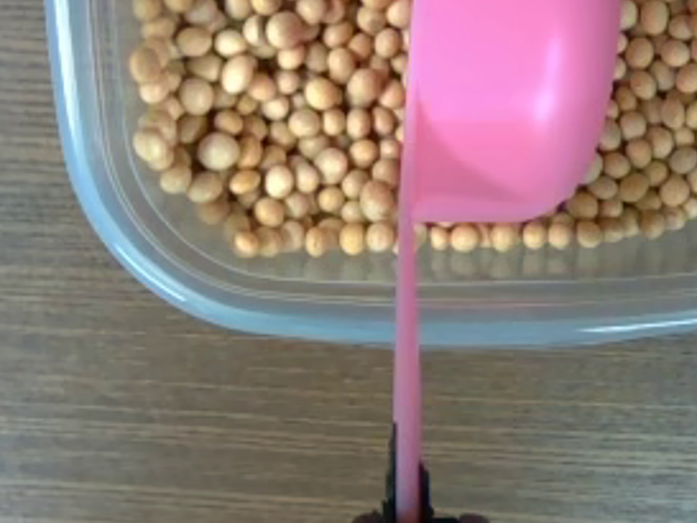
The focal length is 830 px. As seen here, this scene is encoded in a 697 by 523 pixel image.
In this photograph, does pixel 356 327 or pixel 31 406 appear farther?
pixel 31 406

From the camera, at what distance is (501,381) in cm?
23.9

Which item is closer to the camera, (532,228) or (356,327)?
(356,327)

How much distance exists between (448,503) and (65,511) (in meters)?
0.113

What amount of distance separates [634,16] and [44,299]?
17.1cm

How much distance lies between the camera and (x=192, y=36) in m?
0.171

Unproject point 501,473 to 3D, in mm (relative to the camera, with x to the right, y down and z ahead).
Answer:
(46, 64, 246)

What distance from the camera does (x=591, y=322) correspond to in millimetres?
156

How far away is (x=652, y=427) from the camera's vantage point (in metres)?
0.242

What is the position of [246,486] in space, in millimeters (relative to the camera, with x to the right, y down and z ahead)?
(-29, 66, 249)

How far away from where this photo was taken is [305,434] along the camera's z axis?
0.244 meters

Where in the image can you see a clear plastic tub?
(126, 253)

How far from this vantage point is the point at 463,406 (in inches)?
9.50

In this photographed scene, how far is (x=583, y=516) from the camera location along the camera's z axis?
0.249 metres

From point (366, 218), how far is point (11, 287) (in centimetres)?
10.9

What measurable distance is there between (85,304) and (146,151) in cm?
8.9

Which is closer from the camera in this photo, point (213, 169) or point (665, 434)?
point (213, 169)

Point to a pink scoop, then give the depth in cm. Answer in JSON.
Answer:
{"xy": [506, 36], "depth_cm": 12.4}

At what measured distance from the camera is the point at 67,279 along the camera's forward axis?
234 mm
